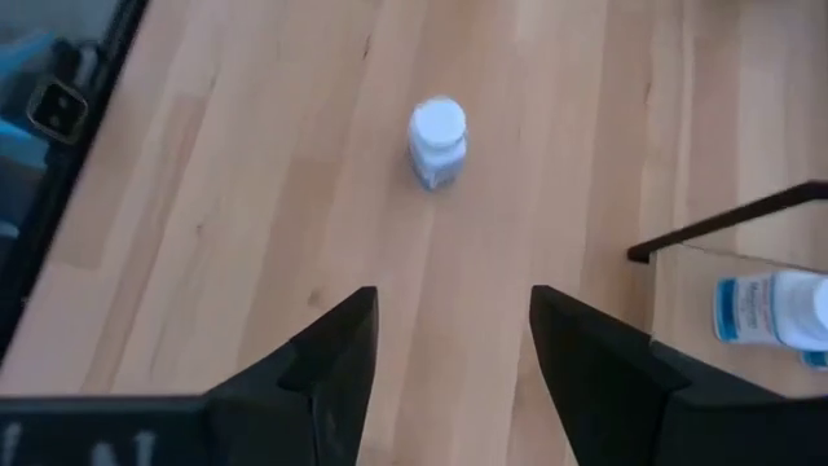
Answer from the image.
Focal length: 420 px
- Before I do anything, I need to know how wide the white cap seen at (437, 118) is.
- 40 mm
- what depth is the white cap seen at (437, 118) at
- 320 mm
